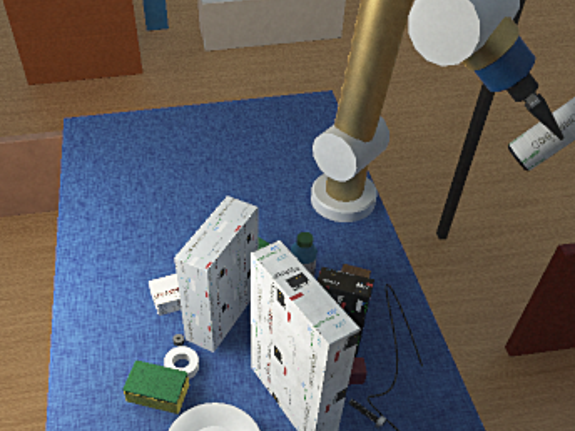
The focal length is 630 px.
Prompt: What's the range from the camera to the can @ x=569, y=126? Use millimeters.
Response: 983 millimeters

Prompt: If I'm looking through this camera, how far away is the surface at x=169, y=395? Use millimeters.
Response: 988 millimeters

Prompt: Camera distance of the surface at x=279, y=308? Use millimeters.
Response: 865 millimeters

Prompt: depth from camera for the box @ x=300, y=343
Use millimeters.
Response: 850 millimeters

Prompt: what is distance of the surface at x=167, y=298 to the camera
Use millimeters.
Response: 1141 millimeters

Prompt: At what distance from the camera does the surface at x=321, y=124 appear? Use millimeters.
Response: 1612 millimeters

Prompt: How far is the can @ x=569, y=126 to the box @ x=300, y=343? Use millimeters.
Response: 514 millimeters

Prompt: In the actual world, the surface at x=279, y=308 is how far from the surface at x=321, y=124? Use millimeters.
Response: 831 millimeters

